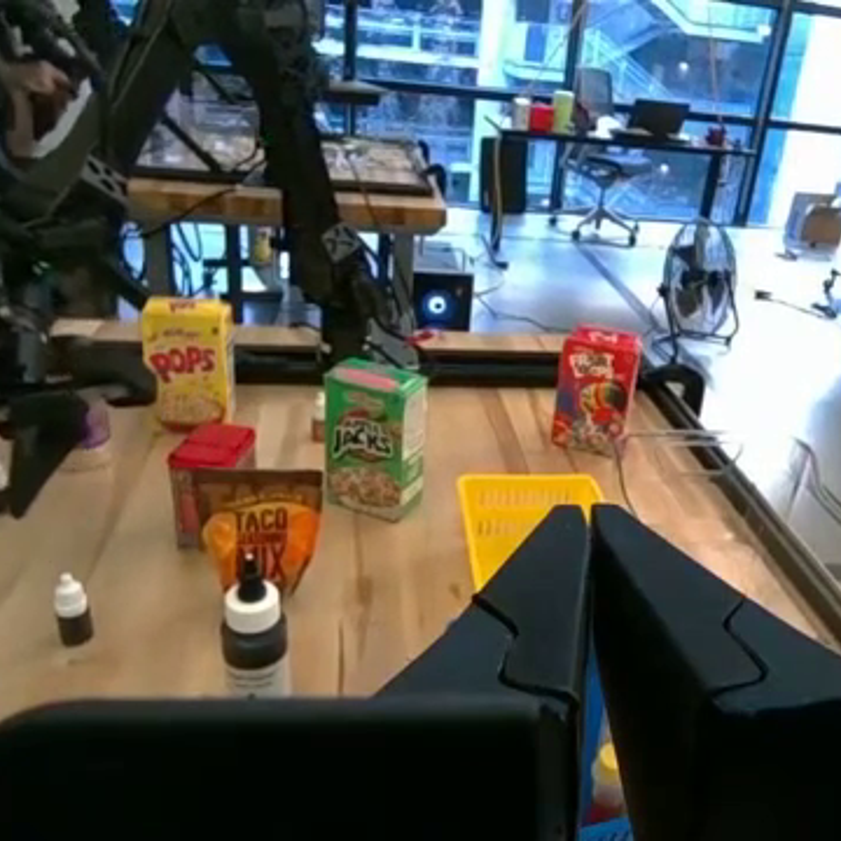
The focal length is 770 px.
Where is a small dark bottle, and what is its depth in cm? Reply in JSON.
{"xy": [258, 666], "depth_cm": 40.3}
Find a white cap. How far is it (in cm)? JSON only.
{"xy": [71, 599], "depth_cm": 46.6}
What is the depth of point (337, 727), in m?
0.036
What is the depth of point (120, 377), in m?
0.504
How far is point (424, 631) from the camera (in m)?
0.525
